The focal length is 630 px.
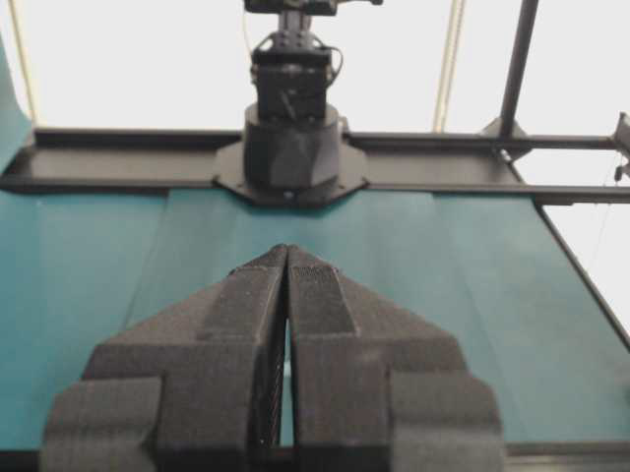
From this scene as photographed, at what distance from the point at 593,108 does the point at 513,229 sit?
93.4cm

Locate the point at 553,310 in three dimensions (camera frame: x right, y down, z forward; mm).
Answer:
(247, 77, 618)

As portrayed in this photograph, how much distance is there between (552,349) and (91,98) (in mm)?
1227

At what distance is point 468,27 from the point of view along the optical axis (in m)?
1.383

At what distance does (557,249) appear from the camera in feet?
2.358

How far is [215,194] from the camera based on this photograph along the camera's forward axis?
0.823 m

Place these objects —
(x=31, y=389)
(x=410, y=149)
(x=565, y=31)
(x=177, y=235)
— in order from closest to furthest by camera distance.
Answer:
(x=31, y=389), (x=177, y=235), (x=410, y=149), (x=565, y=31)

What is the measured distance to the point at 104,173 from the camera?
88.0 centimetres

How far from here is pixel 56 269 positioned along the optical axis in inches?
26.29

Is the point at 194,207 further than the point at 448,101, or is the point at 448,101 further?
the point at 448,101

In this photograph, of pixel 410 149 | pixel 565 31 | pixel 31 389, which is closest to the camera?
pixel 31 389

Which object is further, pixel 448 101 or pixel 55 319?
pixel 448 101

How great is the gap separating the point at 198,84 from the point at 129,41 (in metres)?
0.175

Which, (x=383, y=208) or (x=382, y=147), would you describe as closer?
(x=383, y=208)

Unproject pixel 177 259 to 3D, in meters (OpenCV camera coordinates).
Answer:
(-0.137, 0.029, 0.683)

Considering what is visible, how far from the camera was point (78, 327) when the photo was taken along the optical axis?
0.584 metres

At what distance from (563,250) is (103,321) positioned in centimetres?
50.5

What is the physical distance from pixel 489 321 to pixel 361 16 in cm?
95.6

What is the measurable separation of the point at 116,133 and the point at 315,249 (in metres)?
0.435

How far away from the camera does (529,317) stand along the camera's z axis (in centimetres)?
60.9

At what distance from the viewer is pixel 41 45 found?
4.606ft

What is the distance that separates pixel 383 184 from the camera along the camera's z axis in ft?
2.784

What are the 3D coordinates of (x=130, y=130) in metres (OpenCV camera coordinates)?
(-0.270, -0.159, 0.978)
